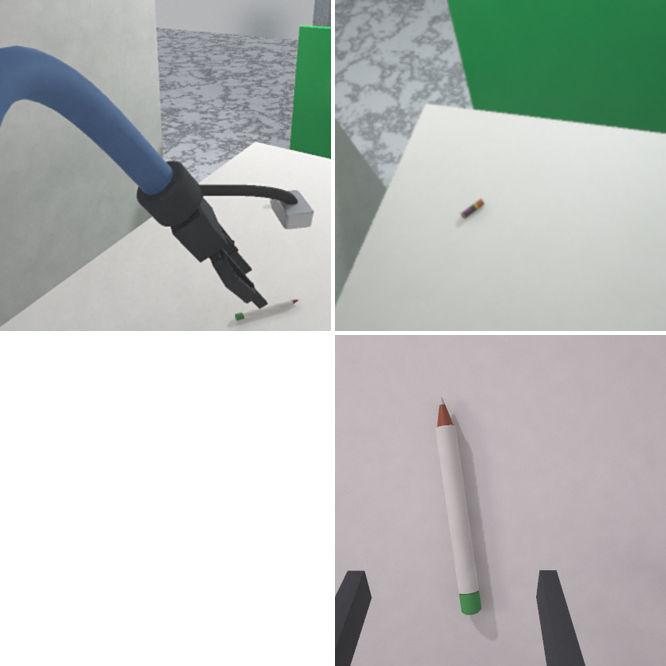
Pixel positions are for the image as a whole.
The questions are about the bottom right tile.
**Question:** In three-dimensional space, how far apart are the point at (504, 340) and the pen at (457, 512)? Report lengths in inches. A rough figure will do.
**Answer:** Best guess: 3 inches.

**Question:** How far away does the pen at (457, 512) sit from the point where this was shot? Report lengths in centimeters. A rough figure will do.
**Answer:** Roughly 17 centimeters.

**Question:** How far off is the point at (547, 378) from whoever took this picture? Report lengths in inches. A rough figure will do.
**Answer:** Approximately 7 inches.

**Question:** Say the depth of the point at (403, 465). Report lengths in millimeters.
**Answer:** The point at (403, 465) sits about 178 millimeters away.

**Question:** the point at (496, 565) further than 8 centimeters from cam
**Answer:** Yes.

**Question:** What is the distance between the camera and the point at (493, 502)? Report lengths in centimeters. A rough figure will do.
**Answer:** Close to 18 centimeters.

